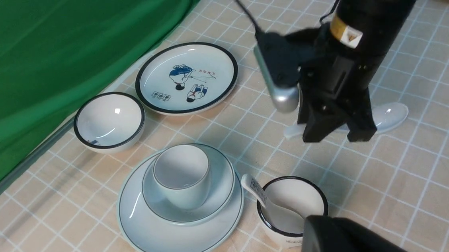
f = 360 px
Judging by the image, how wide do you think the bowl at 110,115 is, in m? Approx. 0.112 m
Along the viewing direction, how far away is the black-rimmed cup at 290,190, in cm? Approx. 44.3 cm
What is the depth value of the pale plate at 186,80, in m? Approx. 0.674 m
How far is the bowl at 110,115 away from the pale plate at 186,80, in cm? Approx. 16.3 cm
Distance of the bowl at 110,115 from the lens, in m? Approx. 0.602 m
